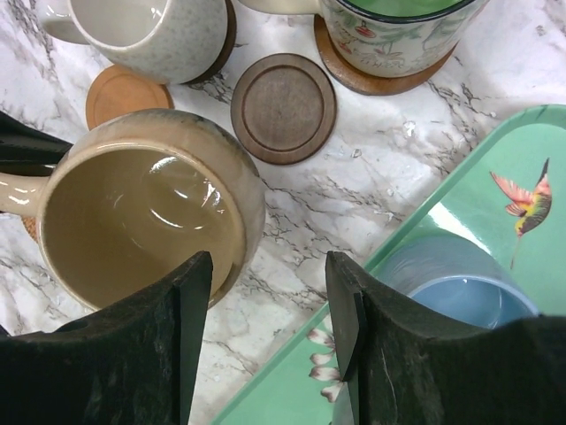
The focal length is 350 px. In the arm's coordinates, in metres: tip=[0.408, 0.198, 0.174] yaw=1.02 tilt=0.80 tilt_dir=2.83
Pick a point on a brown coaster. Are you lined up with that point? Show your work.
Brown coaster: pixel (284, 99)
Spot straight below the gripper: (316, 215)
Gap right in the picture ≈ -0.026 m
Gap up in the picture ≈ 0.096 m
Picture right, in the arm's axes = (cos(yaw), sin(yaw)) = (cos(1.02), sin(1.02)) = (0.523, 0.852)
Picture up, in the arm's axes = (-sin(yaw), cos(yaw)) = (-0.852, 0.523)
Move = gap right · picture right + gap up · picture up = -0.026 · (0.523, 0.852) + 0.096 · (-0.852, 0.523) = (-0.095, 0.028) m
Target = tip + move = (0.408, 0.198) + (-0.095, 0.028) = (0.313, 0.226) m
Length of the move = √((-0.095)² + 0.028²) = 0.099 m
Lined up (within 0.02 m)? 0.099 ≥ 0.02, so no
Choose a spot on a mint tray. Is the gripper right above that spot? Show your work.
Mint tray: pixel (295, 389)
Spot straight below the gripper: (316, 215)
Gap right in the picture ≈ -0.019 m
Gap up in the picture ≈ -0.166 m
Picture right, in the arm's axes = (cos(yaw), sin(yaw)) = (cos(1.02), sin(1.02)) = (0.523, 0.852)
Picture up, in the arm's axes = (-sin(yaw), cos(yaw)) = (-0.852, 0.523)
Move = gap right · picture right + gap up · picture up = -0.019 · (0.523, 0.852) + (-0.166) · (-0.852, 0.523) = (0.131, -0.103) m
Target = tip + move = (0.408, 0.198) + (0.131, -0.103) = (0.539, 0.095) m
Length of the move = √(0.131² + (-0.103)²) = 0.167 m
Lined up (within 0.02 m)? 0.167 ≥ 0.02, so no
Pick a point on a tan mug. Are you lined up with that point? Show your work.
Tan mug: pixel (157, 188)
Spot straight below the gripper: (316, 215)
Gap right in the picture ≈ -0.068 m
Gap up in the picture ≈ 0.027 m
Picture right, in the arm's axes = (cos(yaw), sin(yaw)) = (cos(1.02), sin(1.02)) = (0.523, 0.852)
Picture up, in the arm's axes = (-sin(yaw), cos(yaw)) = (-0.852, 0.523)
Move = gap right · picture right + gap up · picture up = -0.068 · (0.523, 0.852) + 0.027 · (-0.852, 0.523) = (-0.059, -0.044) m
Target = tip + move = (0.408, 0.198) + (-0.059, -0.044) = (0.349, 0.154) m
Length of the move = √((-0.059)² + (-0.044)²) = 0.074 m
Lined up (within 0.02 m)? 0.074 ≥ 0.02, so no
